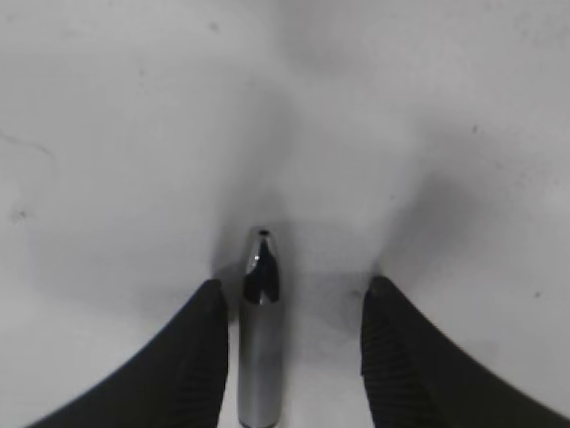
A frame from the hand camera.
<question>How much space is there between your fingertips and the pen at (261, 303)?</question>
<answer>1.1cm.</answer>
